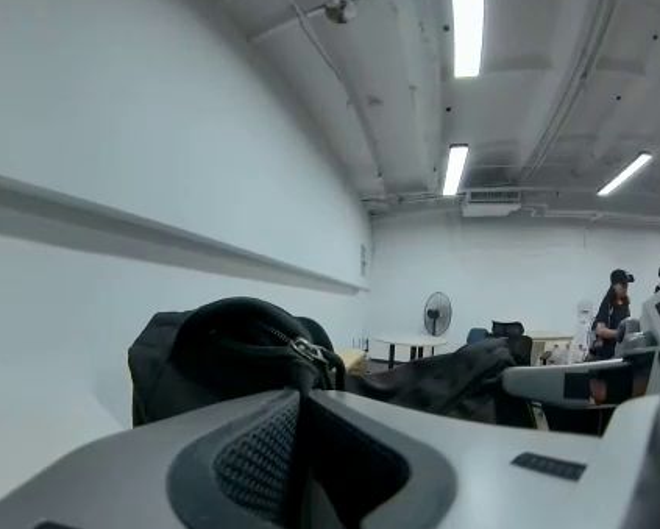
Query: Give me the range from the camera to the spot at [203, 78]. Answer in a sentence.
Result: From the lens, the spot at [203, 78] is about 0.97 metres away.
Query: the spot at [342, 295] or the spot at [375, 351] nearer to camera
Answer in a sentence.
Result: Of the spot at [342, 295] and the spot at [375, 351], nearest the camera position is the spot at [342, 295].
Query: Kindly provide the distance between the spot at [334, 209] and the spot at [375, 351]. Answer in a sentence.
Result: Measured in 3D, the distance from the spot at [334, 209] to the spot at [375, 351] is 2.72 metres.
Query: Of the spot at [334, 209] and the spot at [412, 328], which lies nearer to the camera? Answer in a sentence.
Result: From the camera's viewpoint, the closer of the spot at [334, 209] and the spot at [412, 328] is the spot at [334, 209].
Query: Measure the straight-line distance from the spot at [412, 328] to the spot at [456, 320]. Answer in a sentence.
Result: The spot at [412, 328] and the spot at [456, 320] sit about 0.79 metres from each other.
